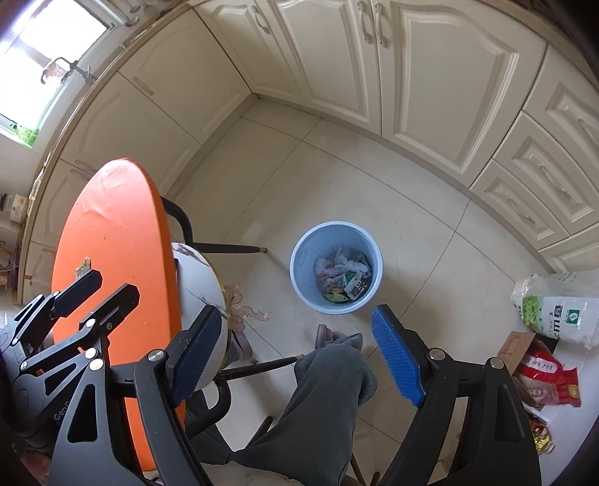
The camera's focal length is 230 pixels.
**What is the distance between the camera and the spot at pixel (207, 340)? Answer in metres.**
0.091 metres.

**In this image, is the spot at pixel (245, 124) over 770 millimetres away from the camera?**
Yes.

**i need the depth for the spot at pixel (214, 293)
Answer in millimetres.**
437 millimetres.

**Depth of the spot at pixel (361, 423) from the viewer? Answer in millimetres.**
655 millimetres.

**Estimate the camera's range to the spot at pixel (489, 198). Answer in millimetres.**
584 millimetres.

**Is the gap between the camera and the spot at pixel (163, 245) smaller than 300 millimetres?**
Yes.

